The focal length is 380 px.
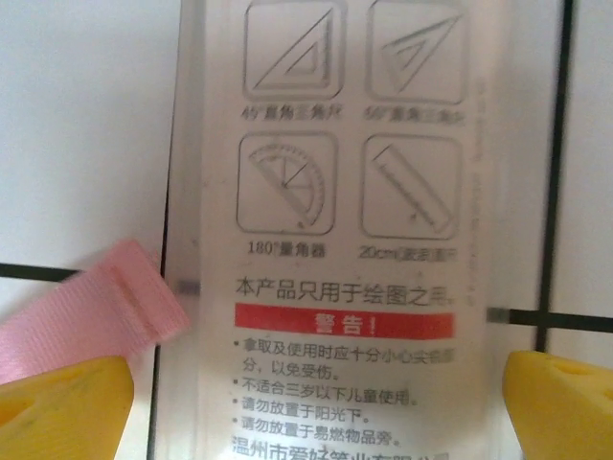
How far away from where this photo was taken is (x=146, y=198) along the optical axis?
100mm

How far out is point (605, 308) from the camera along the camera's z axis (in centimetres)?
9.6

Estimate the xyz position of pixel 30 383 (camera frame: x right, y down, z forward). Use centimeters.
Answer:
(-5.6, 3.0, 7.6)

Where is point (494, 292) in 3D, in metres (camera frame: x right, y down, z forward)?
(0.049, 0.015, 0.097)

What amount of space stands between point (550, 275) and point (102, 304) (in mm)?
117

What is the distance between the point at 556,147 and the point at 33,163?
0.455ft

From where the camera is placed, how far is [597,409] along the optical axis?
0.064 m

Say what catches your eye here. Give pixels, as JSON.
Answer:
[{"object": "school supplies", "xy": [335, 241]}]

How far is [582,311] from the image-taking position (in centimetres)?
9.6

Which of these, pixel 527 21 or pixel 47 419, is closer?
pixel 47 419

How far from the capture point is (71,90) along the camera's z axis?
0.333ft

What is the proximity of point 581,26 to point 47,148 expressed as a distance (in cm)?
14.4

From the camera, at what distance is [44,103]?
102mm

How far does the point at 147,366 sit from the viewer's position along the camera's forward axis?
100 mm

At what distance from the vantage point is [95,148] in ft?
0.331

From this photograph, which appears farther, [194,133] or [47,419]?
[194,133]

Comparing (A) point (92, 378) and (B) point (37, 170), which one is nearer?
(A) point (92, 378)

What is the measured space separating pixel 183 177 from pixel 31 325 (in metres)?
0.058
